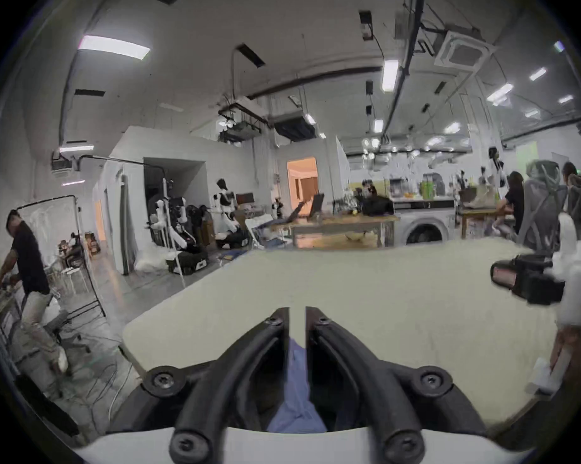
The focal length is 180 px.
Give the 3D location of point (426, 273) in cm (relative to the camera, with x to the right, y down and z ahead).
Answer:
(58.4, 18.0, 61.4)

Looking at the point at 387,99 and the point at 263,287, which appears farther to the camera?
the point at 387,99

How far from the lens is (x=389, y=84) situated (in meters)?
2.71

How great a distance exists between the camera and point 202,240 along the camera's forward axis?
4499 mm

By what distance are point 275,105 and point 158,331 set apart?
7.38m

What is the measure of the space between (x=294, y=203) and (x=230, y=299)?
6175mm

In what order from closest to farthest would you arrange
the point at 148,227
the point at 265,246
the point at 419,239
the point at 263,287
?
the point at 263,287, the point at 419,239, the point at 265,246, the point at 148,227

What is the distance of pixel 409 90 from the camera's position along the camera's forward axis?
455.9 cm

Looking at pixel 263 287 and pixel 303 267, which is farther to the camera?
pixel 303 267

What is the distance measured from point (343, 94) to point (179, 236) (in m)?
7.51

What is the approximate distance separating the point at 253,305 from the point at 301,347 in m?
0.26

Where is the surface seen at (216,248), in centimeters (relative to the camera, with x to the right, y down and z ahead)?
(-174.5, 39.6, 400.6)

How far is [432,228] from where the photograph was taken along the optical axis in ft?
3.95

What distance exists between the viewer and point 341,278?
0.72 m

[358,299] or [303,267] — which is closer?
[358,299]

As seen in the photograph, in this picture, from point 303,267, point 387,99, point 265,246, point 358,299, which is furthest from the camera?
point 387,99

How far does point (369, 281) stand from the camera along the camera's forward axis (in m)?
0.66

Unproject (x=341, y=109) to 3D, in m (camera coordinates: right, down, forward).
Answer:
(2.259, -5.569, 6.659)

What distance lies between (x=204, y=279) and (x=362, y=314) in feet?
2.47

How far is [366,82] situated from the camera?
186.77 inches

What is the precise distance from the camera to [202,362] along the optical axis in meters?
0.33

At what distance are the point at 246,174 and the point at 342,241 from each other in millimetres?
5134

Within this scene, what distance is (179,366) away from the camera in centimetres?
30.4
